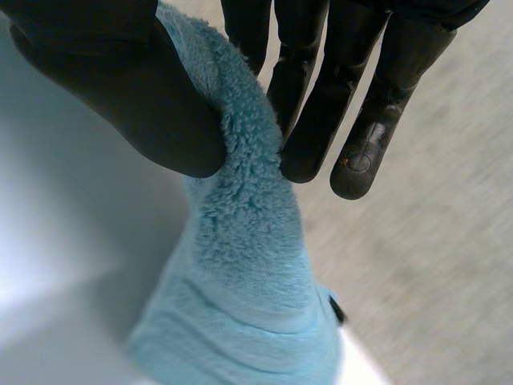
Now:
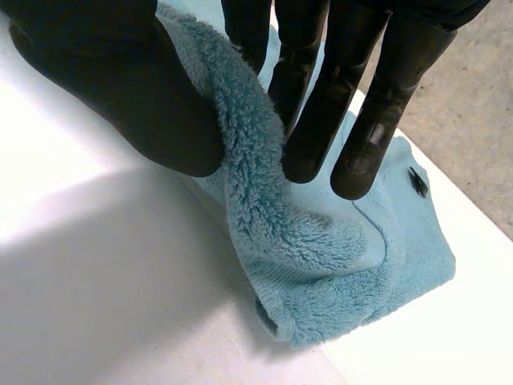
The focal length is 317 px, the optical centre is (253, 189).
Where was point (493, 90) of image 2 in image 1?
[363, 236]
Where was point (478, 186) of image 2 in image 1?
[354, 319]
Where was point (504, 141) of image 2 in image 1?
[372, 281]
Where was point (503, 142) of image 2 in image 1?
[372, 282]
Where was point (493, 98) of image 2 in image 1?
[363, 243]
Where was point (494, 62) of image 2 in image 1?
[362, 215]
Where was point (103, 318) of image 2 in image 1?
out of view
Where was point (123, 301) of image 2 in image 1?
out of view
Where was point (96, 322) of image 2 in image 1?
out of view
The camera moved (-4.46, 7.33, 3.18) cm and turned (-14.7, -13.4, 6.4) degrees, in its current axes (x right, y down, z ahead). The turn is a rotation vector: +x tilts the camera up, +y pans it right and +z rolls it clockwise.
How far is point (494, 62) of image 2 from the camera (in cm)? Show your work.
Match in image 1: (362, 215)
Lens distortion: small
Without the rotation = (362, 215) rotated by (14.7, 13.4, -6.4) degrees = (455, 112)
Disparity in y = 112 - 62 = 50 px
Pixels from centre = 112 - 189 = -77 px
Depth = (focal length * move down - pixels from centre * move ahead) / disparity = (317 * 7.33 - (-77) * 3.18) / 50 = (2323.61 - (-244.86)) / 50 = 2568.47 / 50 = 51.4 cm
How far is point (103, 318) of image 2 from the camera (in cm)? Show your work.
Match in image 1: out of view, so can't triangulate
Estimated depth ≈ 17.3 cm
